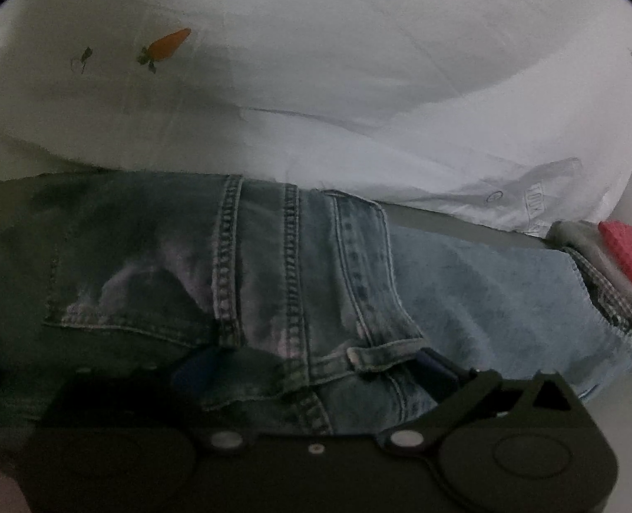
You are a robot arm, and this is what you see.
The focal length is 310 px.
1. What distance separates the point at x=450, y=280 from the camera? Measure in mm.
~257 millimetres
2. How far back is the point at x=561, y=158 relative to the point at x=477, y=316, as seen by the camera? Measure in mm.
~109 millimetres
3. Camera distance of the point at x=504, y=342? Measure in mm.
~210 millimetres
